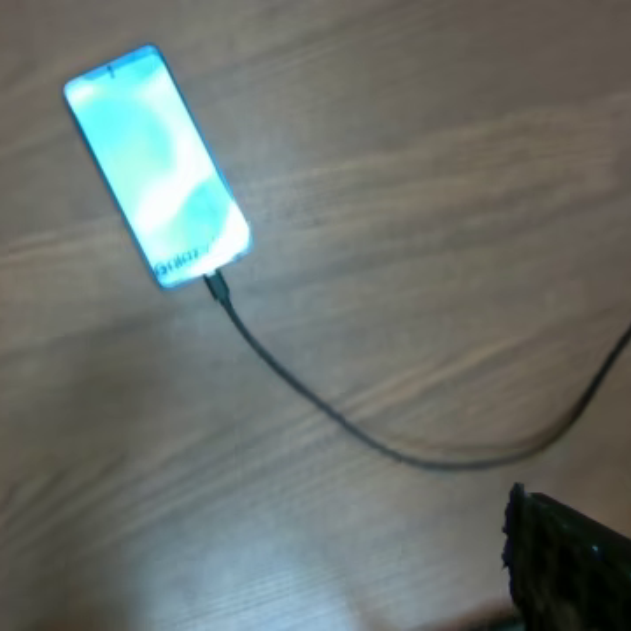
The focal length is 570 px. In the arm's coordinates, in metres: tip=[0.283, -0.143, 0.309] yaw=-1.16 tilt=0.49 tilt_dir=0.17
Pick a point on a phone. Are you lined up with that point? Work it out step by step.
Phone: at (169, 186)
Where the gripper would land: (176, 371)
Gap right in the picture: about -0.008 m
Gap up in the picture: about 0.130 m
Picture right, in the arm's axes = (cos(yaw), sin(yaw)) = (cos(-1.16), sin(-1.16)) = (0.399, -0.917)
Picture up, in the arm's axes = (-sin(yaw), cos(yaw)) = (0.917, 0.399)
Move = gap right * picture right + gap up * picture up = -0.008 * (0.399, -0.917) + 0.130 * (0.917, 0.399) = (0.116, 0.059) m
Target = tip + move = (0.283, -0.143) + (0.116, 0.059) = (0.399, -0.084) m
Distance to move = sqrt(0.116^2 + 0.059^2) = 0.130 m
Lined up (within 0.02 m)? 0.130 >= 0.02, so no
